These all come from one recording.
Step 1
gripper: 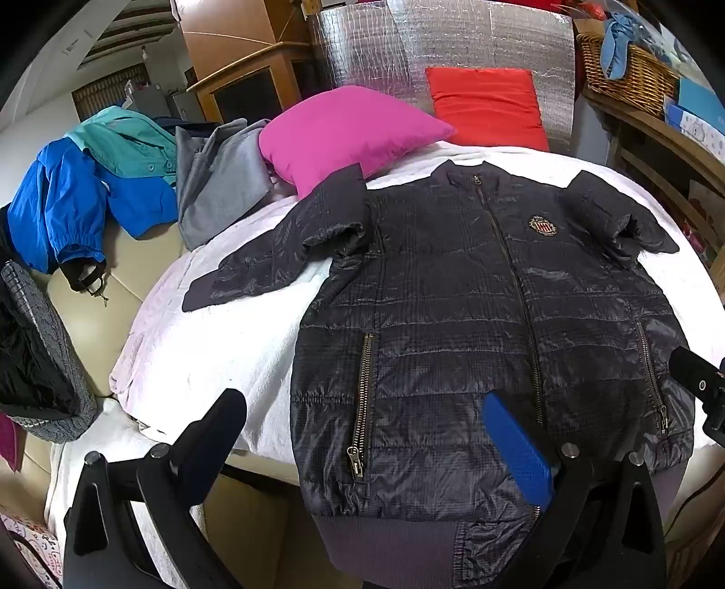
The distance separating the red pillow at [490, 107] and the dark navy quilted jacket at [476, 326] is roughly 82.9 centimeters.
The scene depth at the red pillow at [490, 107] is 64.0 centimeters.
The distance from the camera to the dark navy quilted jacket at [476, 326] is 23.7 centimeters.
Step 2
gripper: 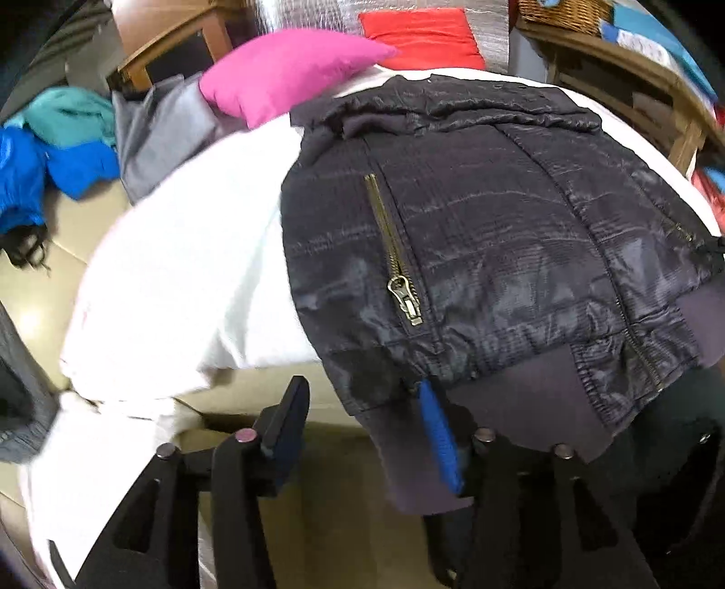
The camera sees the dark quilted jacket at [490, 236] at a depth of 16.8 centimeters.
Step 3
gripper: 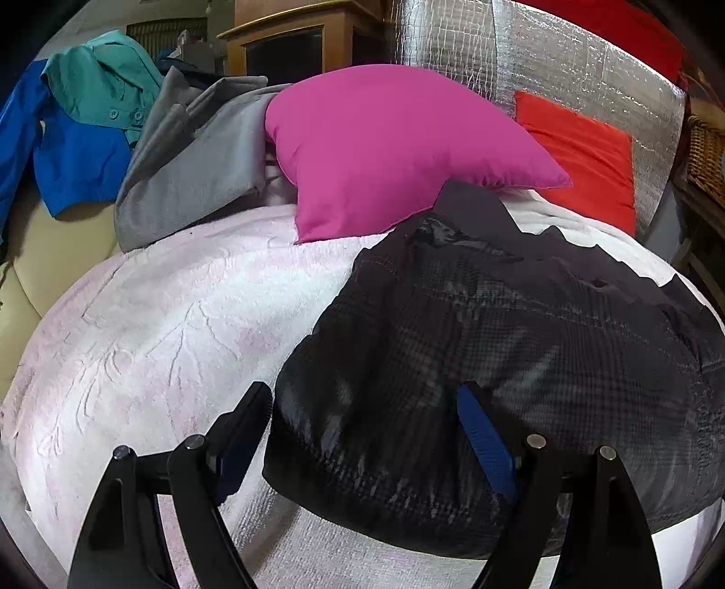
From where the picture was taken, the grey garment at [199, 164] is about 33.7 centimeters away.
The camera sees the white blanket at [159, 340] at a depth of 18.8 centimeters.
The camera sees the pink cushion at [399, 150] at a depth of 29.3 centimeters.
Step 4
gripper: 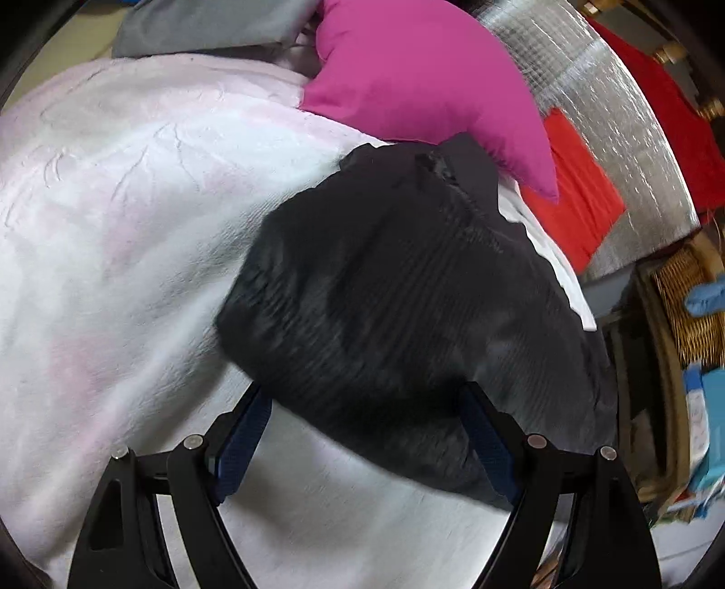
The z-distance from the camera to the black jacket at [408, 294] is 12.6 centimeters.
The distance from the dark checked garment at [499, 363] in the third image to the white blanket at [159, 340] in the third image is 25.0 centimeters.
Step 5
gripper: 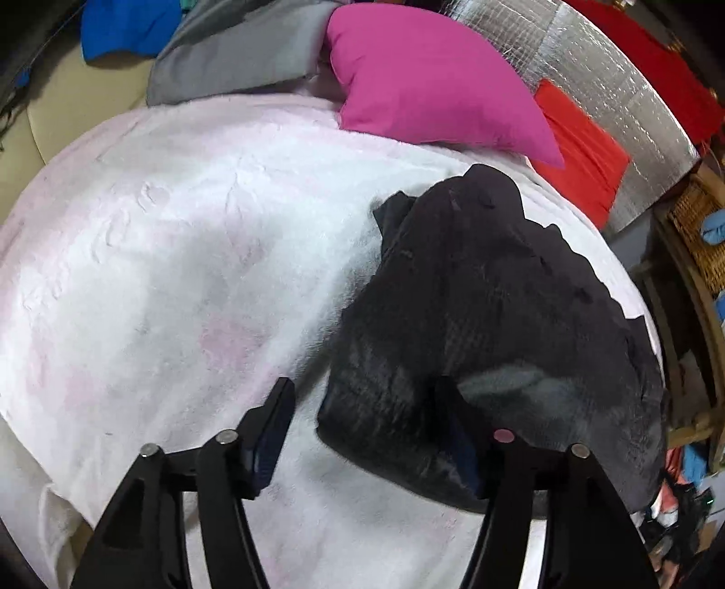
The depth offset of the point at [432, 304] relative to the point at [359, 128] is -15.3 centimeters.
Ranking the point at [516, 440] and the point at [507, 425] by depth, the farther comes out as the point at [507, 425].
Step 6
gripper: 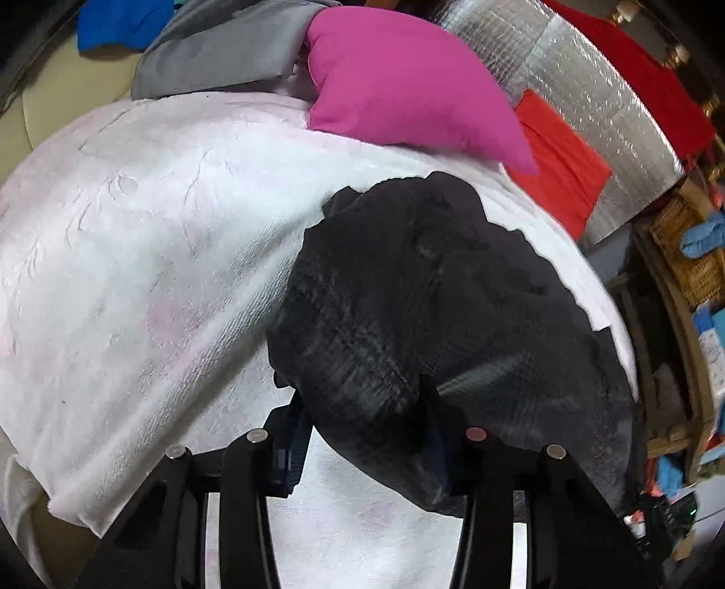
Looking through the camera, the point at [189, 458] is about 6.4 centimeters away.
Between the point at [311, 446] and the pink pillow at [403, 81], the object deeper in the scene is the pink pillow at [403, 81].
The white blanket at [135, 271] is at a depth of 14.0 centimeters.
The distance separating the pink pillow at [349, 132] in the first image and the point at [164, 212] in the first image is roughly 43.9 centimeters.
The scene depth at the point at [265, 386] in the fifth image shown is 13.8 centimeters.
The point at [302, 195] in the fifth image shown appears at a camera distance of 21.0 centimeters.
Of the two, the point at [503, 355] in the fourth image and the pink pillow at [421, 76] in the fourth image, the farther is the pink pillow at [421, 76] in the fourth image.
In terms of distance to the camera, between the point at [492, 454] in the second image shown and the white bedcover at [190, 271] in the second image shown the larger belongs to the white bedcover at [190, 271] in the second image shown.
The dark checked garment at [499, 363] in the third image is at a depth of 14.1 centimeters.
